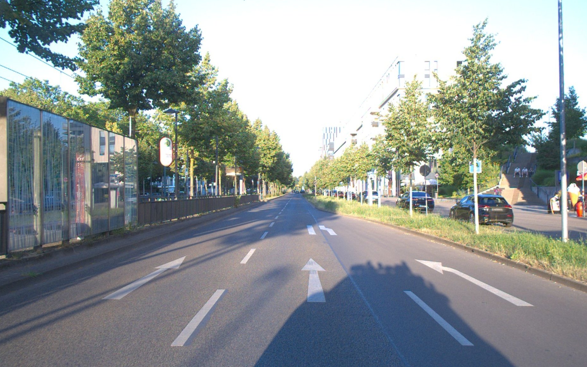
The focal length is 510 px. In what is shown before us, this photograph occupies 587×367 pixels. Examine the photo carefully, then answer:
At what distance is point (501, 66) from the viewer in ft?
53.1

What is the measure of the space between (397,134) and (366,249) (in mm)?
13958

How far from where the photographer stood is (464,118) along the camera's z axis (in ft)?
57.0

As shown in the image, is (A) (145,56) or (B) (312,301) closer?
(B) (312,301)

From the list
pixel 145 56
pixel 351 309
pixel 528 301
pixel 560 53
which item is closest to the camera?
pixel 351 309

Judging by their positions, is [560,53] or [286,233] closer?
[560,53]

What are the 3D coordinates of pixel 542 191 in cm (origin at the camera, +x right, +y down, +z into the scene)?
(2328, 76, 4756)

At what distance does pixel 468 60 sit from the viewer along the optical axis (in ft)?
55.2

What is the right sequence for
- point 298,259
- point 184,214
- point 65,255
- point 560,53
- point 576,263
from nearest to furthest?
point 576,263 → point 65,255 → point 298,259 → point 560,53 → point 184,214

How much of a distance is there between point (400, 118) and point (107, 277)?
2093 centimetres

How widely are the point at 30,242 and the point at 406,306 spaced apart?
274 inches

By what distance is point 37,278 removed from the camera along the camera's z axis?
27.7 feet

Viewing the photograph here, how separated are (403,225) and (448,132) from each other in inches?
224

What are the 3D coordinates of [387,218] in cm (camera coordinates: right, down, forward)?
(476, 169, 2583)

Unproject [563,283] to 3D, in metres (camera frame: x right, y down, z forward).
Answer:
(4.84, 1.70, 9.11)

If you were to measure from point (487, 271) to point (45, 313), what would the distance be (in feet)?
26.8

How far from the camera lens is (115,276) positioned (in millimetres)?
9393

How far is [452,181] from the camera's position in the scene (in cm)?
5676

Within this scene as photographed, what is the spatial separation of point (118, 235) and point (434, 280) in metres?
8.80

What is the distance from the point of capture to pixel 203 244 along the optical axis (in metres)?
15.2

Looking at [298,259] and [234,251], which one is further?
[234,251]

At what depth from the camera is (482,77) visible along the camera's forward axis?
17.1 meters

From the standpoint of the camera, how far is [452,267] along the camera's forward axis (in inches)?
433
